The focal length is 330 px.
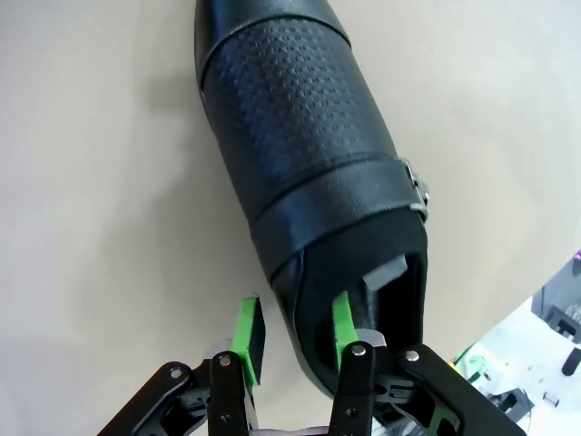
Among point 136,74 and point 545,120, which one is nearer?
point 136,74

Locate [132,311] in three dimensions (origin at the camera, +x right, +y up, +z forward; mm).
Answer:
(-102, -56, 188)

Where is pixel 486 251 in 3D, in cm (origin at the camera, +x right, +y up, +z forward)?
(18.6, -2.6, 28.0)

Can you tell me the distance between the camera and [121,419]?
0.248 ft

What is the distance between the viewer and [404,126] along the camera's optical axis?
215 mm

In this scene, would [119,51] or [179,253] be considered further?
[179,253]

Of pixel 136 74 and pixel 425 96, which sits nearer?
pixel 136 74

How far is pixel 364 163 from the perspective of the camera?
0.390 feet

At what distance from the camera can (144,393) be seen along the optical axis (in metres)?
0.087

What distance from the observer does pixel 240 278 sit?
8.11 inches

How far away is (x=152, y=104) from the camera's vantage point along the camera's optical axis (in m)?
0.162

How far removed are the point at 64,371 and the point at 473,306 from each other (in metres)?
0.370

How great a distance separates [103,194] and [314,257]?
128 millimetres

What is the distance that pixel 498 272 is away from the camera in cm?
29.6

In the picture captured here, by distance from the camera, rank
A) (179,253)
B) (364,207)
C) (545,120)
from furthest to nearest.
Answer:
(545,120), (179,253), (364,207)

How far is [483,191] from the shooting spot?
0.257m

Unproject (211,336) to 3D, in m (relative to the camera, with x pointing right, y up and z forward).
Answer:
(-0.055, -0.077, 0.211)

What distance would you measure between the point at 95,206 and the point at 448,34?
0.275 m

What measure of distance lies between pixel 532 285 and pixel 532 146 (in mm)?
180

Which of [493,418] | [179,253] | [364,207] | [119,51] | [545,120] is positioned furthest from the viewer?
[545,120]

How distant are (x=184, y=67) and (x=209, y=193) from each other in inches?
2.90

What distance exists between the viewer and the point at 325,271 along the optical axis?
0.116 m

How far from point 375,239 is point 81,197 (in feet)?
0.522
